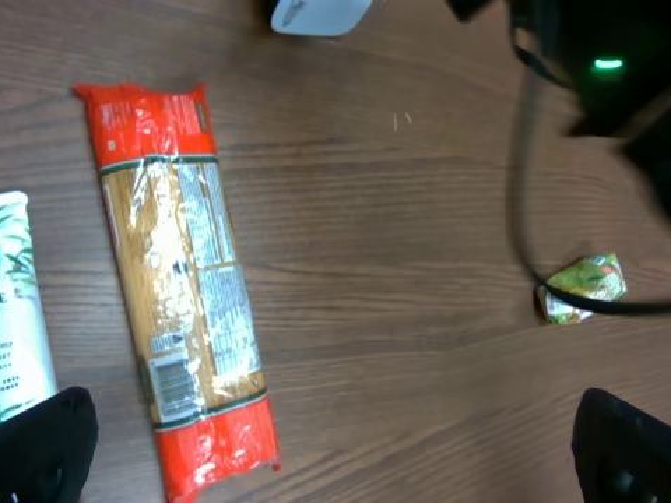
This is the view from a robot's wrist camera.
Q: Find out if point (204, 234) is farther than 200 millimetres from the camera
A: Yes
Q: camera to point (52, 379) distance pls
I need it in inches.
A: About 10.9 inches
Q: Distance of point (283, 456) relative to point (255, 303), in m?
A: About 0.127 metres
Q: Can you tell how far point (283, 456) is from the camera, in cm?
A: About 36.9 centimetres
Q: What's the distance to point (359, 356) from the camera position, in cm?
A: About 41.6 centimetres
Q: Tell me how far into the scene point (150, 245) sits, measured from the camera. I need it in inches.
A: About 12.1 inches
